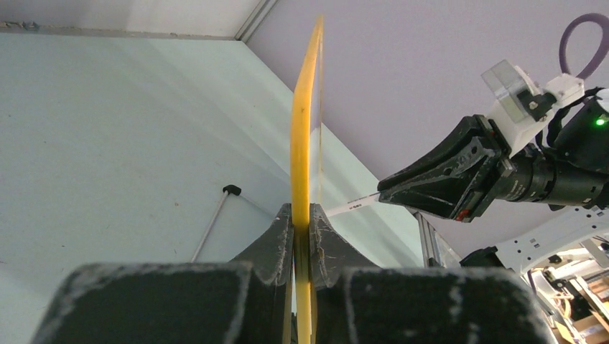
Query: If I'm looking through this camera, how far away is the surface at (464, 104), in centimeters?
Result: About 79.3 centimeters.
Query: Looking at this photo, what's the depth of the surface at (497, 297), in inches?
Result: It's 1.3 inches away.
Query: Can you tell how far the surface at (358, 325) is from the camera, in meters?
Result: Estimated at 0.031 meters.
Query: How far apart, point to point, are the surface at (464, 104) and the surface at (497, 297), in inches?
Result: It comes to 34.4 inches.
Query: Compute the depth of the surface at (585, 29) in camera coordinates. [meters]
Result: 0.678 meters.
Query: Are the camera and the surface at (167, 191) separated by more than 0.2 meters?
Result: yes
